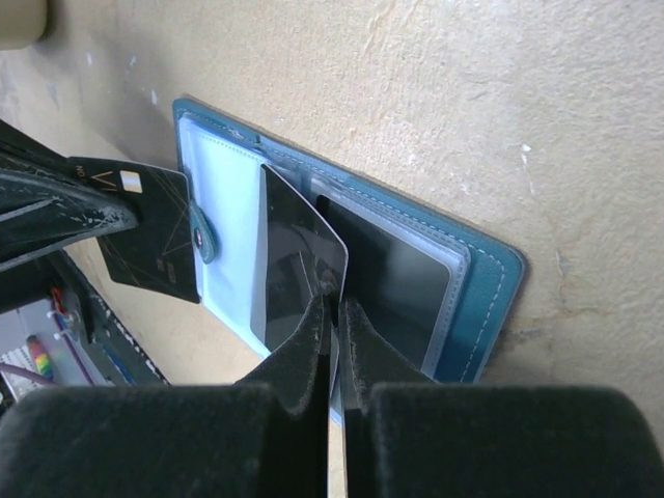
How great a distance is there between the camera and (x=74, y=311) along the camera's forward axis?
17.51 inches

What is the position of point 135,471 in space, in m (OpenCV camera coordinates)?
(-0.013, 0.015, 0.030)

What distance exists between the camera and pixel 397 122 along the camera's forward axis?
0.122 metres

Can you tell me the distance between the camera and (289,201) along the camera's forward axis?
15.7 centimetres

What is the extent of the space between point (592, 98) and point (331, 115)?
7.3 cm

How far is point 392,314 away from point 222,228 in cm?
9.3

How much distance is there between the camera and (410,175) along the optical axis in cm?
12.5

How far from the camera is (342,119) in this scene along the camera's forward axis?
136 millimetres

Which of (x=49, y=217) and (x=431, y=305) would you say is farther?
(x=49, y=217)

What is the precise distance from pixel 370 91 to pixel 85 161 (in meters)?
0.142

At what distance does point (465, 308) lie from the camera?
120 mm

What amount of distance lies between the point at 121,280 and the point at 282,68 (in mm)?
164

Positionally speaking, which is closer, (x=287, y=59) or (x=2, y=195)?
(x=287, y=59)

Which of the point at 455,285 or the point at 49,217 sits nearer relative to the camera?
the point at 455,285

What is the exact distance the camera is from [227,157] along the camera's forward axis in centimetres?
17.6

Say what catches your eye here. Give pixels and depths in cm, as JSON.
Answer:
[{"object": "chip card", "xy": [146, 233], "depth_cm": 22.4}, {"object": "glossy dark card", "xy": [292, 260], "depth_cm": 16.5}]

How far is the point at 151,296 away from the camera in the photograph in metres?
0.312

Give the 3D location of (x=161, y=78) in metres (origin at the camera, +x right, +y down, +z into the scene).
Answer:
(-0.076, -0.076, 0.203)
